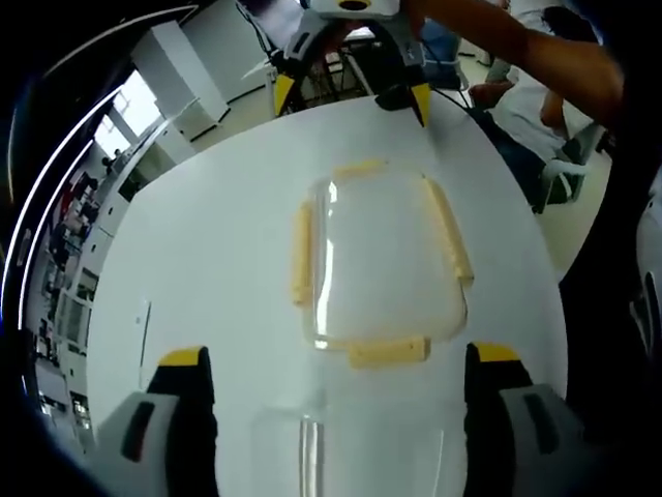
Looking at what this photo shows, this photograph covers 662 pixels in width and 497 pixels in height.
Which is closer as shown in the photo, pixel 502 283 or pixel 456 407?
pixel 456 407

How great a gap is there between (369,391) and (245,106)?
13.096 feet

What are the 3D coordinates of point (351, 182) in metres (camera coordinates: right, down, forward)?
(0.019, -0.080, 0.258)

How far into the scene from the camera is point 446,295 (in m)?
0.17

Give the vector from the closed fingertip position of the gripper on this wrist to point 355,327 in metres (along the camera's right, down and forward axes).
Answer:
(0.019, 0.016, 0.050)

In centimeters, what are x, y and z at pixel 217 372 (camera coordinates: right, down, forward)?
(-12.9, 13.4, 18.4)

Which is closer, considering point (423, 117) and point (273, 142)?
point (423, 117)

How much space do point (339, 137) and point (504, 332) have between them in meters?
0.34

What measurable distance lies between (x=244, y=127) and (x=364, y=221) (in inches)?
107.91

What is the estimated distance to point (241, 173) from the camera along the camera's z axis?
349 millimetres

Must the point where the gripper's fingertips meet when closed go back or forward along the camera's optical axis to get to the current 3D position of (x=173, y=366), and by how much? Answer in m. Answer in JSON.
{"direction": "back", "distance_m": 0.059}

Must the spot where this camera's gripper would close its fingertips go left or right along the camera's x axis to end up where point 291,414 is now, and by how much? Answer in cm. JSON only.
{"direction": "left", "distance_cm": 3.7}

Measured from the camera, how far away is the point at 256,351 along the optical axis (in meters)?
0.19

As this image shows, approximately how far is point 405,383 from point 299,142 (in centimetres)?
37.2

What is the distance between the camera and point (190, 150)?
2.16 m

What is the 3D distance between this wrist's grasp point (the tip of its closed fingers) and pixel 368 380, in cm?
6.7

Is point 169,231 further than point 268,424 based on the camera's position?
Yes

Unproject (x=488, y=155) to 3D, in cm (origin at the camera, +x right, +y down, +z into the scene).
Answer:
(20.8, -12.6, 22.4)

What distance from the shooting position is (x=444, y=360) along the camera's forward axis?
0.14m

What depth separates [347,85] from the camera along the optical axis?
6.475 feet

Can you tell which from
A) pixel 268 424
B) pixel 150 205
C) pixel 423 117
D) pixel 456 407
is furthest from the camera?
pixel 150 205

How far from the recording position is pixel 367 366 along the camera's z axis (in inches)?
6.16

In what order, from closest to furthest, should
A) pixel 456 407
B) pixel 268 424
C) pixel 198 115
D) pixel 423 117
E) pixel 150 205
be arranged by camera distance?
pixel 456 407
pixel 268 424
pixel 423 117
pixel 150 205
pixel 198 115

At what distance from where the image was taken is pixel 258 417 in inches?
5.96

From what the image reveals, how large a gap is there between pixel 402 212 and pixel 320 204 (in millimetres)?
96

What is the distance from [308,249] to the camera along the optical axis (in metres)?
0.22

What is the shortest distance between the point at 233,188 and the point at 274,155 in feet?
0.30
